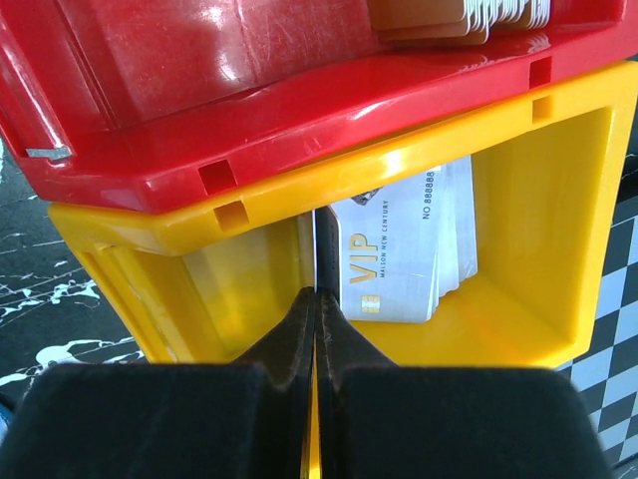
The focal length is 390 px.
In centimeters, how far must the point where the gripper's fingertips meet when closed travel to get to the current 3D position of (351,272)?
1.9

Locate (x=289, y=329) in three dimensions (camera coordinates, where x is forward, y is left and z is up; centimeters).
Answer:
(9.8, 0.8, -2.2)

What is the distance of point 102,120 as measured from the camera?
0.13 meters

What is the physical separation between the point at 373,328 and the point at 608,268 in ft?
0.56

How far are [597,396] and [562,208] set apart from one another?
0.25 m

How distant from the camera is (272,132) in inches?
3.51

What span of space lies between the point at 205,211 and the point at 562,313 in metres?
0.15

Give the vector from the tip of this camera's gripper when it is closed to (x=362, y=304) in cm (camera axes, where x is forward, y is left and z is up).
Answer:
(1.7, -2.0, -0.6)

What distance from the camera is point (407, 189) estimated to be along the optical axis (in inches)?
5.64

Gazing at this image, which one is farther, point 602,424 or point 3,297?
point 602,424

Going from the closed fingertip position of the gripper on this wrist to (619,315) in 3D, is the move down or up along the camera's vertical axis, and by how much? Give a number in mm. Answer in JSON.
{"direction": "down", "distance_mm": 30}

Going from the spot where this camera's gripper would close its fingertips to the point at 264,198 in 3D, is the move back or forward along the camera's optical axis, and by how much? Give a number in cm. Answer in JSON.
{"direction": "back", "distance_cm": 5.7}

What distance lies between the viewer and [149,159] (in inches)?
3.62

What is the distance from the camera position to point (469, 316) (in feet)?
0.57

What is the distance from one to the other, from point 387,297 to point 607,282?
6.85 inches

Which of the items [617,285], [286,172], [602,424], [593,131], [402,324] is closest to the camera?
[286,172]

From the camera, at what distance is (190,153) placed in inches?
3.48

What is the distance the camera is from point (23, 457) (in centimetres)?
2.9

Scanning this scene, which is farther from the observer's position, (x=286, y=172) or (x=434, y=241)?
(x=434, y=241)

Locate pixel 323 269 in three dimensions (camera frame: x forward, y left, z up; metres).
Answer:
(0.140, -0.001, -0.009)

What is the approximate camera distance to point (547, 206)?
14.7 cm

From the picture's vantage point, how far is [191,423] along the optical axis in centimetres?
3.0

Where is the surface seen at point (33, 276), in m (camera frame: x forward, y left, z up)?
(0.163, 0.121, -0.014)

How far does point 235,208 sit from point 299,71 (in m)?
0.08

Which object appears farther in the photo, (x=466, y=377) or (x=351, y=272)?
(x=351, y=272)

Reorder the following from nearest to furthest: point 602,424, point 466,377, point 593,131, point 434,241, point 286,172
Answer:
point 466,377 → point 286,172 → point 593,131 → point 434,241 → point 602,424
